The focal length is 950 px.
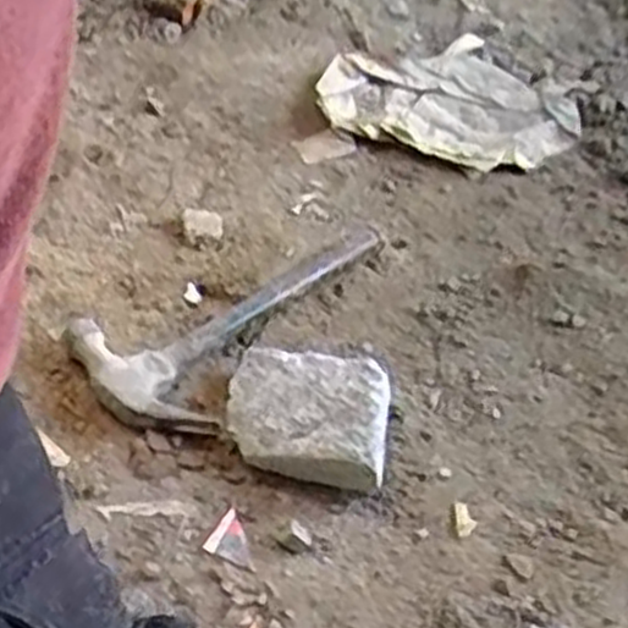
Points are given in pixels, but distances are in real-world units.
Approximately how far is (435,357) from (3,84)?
625mm

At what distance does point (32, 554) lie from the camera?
30.0cm

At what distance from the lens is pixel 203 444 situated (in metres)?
0.674

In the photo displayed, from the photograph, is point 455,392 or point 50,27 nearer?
point 50,27

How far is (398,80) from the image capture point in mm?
1011

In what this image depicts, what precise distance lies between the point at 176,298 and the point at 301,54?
395 mm

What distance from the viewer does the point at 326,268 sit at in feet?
2.571

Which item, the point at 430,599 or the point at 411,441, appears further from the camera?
the point at 411,441

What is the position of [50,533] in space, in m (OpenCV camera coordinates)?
(-0.089, 0.074, 0.317)

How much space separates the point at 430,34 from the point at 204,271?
0.493 m

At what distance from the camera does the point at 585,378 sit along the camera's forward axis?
30.61 inches

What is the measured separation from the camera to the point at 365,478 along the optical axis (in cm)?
64.9

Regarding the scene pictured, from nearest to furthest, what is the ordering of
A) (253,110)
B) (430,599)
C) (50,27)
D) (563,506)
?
(50,27)
(430,599)
(563,506)
(253,110)

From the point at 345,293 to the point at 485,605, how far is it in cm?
28.8

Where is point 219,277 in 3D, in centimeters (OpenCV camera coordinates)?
(-7.8, -2.9, 78.6)

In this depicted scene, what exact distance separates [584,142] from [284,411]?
0.498m

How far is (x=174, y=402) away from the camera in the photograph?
68.6cm

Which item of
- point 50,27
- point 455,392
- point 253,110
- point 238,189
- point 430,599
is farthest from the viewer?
point 253,110

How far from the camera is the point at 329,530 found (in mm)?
638

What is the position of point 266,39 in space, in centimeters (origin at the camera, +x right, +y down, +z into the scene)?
(-5.1, -29.5, 104.6)

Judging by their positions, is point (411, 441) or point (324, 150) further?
point (324, 150)

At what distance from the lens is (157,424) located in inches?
26.22

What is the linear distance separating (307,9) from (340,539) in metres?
0.672
